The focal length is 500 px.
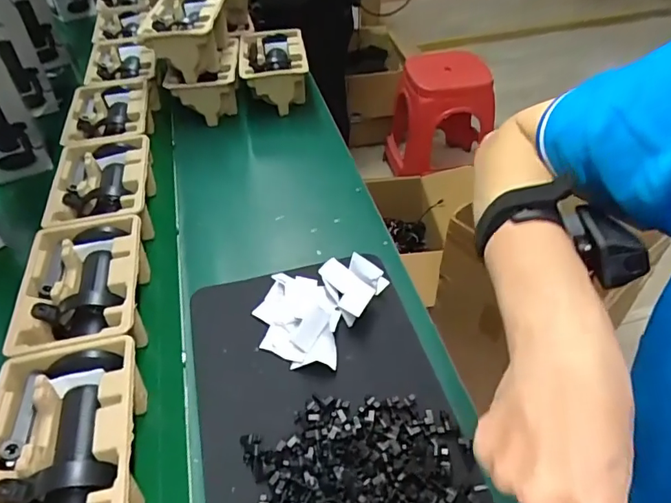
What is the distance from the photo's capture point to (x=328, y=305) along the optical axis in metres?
0.74

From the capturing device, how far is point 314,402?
2.045 ft

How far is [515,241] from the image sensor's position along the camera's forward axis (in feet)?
1.02

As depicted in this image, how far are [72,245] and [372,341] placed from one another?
45.1 centimetres

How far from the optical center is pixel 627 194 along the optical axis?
1.013ft

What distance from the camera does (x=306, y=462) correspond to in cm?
55.9

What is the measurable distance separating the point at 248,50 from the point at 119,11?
529mm

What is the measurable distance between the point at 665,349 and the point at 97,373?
55.3 cm

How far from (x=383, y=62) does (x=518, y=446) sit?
6.841 ft

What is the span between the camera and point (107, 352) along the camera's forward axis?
23.57 inches

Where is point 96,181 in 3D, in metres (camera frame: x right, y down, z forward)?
(-0.419, -0.122, 0.880)

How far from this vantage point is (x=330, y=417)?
0.61 metres

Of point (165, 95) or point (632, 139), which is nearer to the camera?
point (632, 139)

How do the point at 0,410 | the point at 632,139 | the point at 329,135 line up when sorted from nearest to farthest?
1. the point at 632,139
2. the point at 0,410
3. the point at 329,135

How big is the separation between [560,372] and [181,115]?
1.02m

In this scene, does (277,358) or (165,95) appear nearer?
(277,358)

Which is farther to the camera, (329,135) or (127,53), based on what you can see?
(127,53)

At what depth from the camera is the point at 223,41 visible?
3.764ft

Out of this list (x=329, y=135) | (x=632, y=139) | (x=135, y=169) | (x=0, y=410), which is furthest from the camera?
(x=329, y=135)

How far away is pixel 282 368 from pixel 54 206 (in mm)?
448

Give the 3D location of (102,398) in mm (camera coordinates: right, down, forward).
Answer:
(-252, 159, 546)

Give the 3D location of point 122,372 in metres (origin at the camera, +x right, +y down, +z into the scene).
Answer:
(-0.239, 0.136, 0.565)

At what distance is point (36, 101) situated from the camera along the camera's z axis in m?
1.16
